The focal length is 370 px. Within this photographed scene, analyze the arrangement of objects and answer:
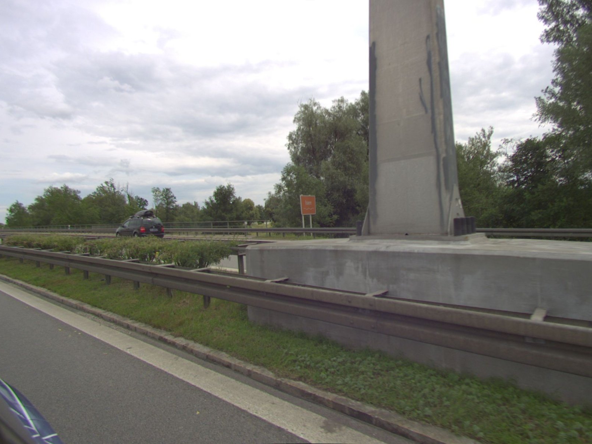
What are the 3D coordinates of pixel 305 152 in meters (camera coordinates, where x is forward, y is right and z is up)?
(49.75, 1.34, 9.13)

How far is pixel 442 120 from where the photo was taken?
3.63 m

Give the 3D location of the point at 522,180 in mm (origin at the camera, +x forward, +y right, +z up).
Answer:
(34616, 21891, 3923)

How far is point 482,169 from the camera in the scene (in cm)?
3654

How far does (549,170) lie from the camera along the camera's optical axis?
32461 millimetres

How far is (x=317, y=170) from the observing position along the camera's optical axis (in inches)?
1841

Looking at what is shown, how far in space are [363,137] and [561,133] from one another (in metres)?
30.7

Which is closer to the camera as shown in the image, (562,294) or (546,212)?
(562,294)

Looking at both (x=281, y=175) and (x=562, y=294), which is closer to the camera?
(x=562, y=294)

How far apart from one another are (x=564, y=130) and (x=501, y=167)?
593cm

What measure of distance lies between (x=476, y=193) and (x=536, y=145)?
21.7ft

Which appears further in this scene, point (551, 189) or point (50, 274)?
point (551, 189)

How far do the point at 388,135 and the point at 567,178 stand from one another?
3206 centimetres

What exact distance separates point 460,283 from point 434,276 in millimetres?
221

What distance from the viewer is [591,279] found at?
8.02 ft

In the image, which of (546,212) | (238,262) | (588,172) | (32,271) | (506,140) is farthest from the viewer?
(506,140)

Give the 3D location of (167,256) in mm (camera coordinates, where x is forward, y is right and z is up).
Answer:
(7152, -2439, -650)

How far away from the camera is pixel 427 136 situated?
3.69m

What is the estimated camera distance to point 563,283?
2.55 m

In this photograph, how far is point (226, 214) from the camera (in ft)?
176

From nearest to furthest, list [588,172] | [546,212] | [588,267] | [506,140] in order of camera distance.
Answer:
[588,267]
[588,172]
[546,212]
[506,140]

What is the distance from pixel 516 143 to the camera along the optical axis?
34597 mm

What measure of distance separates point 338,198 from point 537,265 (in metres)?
42.0
